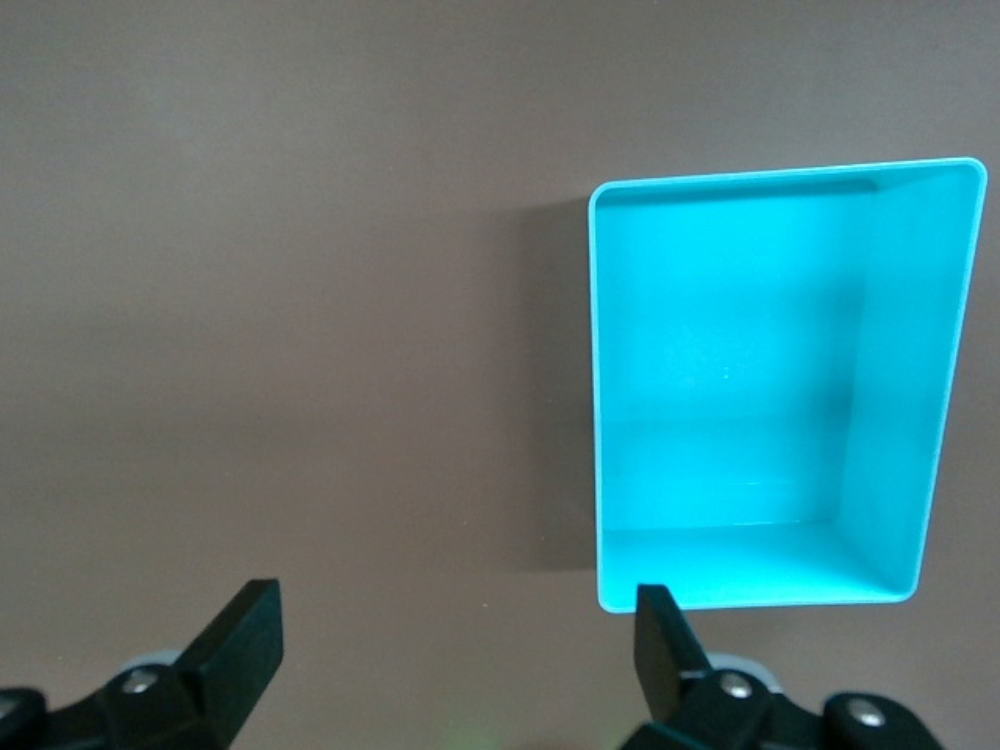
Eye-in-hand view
find the forward offset of the bin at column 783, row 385 from the fingertips along the approach axis
Report lengths in millimetres.
Answer:
Estimated 350 mm.
Work out how far left or right the bin is from the claw. Report lengths in millimetres.
Answer:
Probably 252 mm to the right.
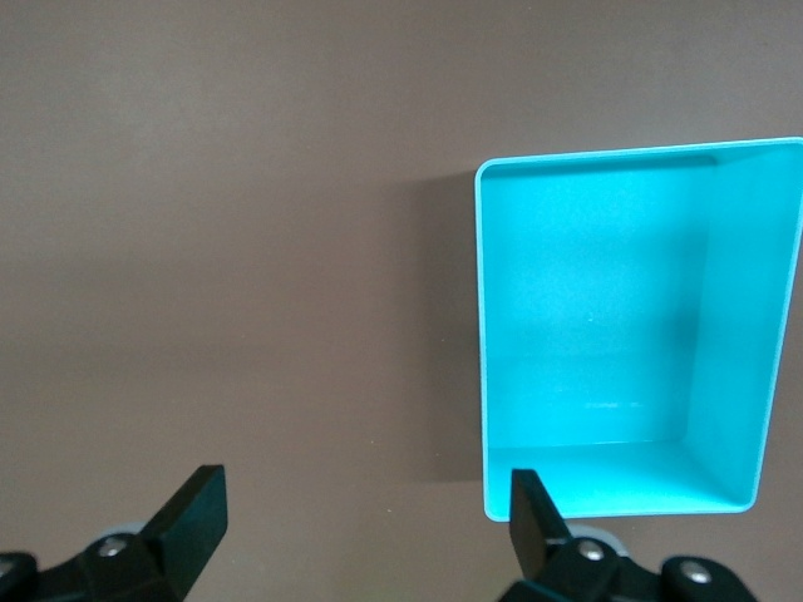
find the forward offset of the bin at column 601, row 314 from the fingertips along the approach axis
Report lengths in millimetres.
Answer:
Estimated 325 mm.
Work out how far left or right the bin at column 601, row 314 is from the claw. Report lengths in millimetres.
Answer:
Probably 212 mm to the right.
